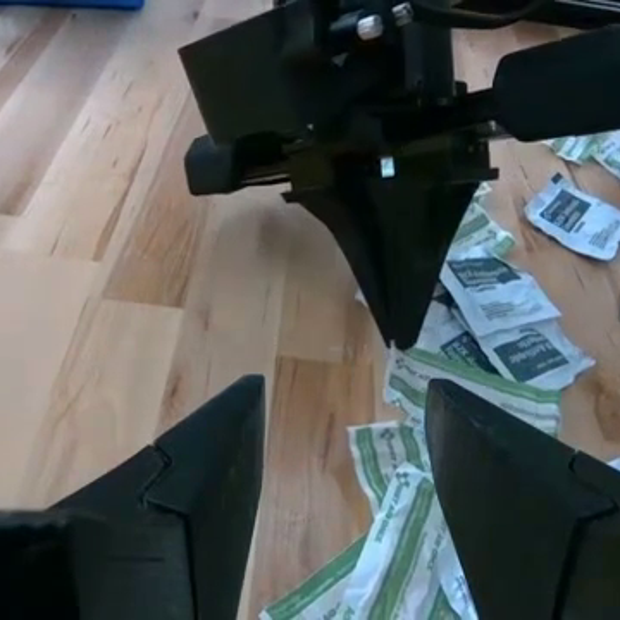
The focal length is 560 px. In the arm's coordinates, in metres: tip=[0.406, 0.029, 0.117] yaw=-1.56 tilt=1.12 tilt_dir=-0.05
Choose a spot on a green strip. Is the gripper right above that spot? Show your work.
Green strip: pixel (312, 586)
Going straight down, the gripper lands at: (296, 593)
Error right in the image ≈ 0.005 m
Error up in the image ≈ 0.002 m
Image right, in the arm's axes = (cos(yaw), sin(yaw)) = (cos(-1.56), sin(-1.56)) = (0.011, -1.000)
Image up, in the arm's axes = (-sin(yaw), cos(yaw)) = (1.000, 0.011)
Move = error right * image right + error up * image up = 0.005 * (0.011, -1.000) + 0.002 * (1.000, 0.011) = (0.002, -0.005) m
Goal = tip + move = (0.406, 0.029) + (0.002, -0.005) = (0.408, 0.024) m
Distance to move = sqrt(0.002^2 + (-0.005)^2) = 0.005 m
Lined up (within 0.02 m)? 0.005 < 0.02, so yes
